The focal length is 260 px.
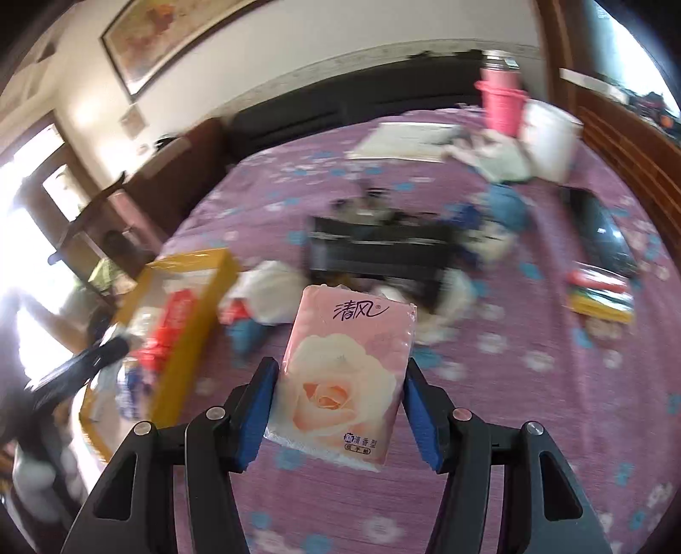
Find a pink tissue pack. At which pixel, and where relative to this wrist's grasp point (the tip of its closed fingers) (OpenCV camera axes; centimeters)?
[345,375], offset (0.2, -0.4, -2.8)

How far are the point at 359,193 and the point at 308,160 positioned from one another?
0.24 meters

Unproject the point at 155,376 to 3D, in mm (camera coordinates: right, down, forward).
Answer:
(-189, 85, 216)

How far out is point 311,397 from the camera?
0.323 feet

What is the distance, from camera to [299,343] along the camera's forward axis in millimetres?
111

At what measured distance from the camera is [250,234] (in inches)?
15.33

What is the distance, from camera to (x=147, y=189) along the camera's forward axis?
1049mm

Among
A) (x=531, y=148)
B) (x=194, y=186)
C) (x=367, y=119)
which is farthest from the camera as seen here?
(x=194, y=186)

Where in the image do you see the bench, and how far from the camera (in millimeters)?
[532, 409], 137 millimeters

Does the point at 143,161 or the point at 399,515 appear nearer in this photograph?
the point at 399,515

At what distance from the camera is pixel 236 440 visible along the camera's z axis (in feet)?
0.21

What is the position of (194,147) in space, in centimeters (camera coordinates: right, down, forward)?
(-91.2, -94.3, 130.5)

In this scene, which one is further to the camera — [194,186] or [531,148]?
[194,186]

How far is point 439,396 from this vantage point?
3.31 inches

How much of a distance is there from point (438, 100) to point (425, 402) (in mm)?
1507

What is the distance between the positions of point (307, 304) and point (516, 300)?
0.19m

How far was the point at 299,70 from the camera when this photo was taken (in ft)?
3.93

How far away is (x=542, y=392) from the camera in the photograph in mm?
141

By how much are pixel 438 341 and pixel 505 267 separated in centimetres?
10.6
